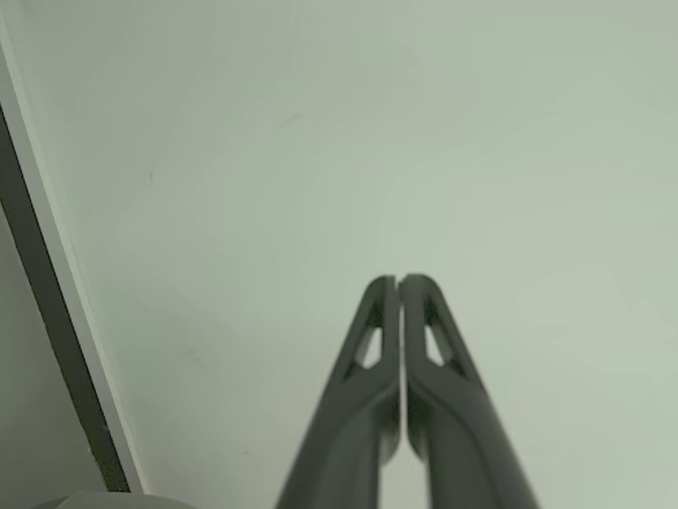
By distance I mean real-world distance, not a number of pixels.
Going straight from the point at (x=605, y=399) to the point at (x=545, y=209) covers 331 mm.
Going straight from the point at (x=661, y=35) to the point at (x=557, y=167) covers 174 mm.
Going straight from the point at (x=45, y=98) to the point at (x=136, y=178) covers 130 mm.
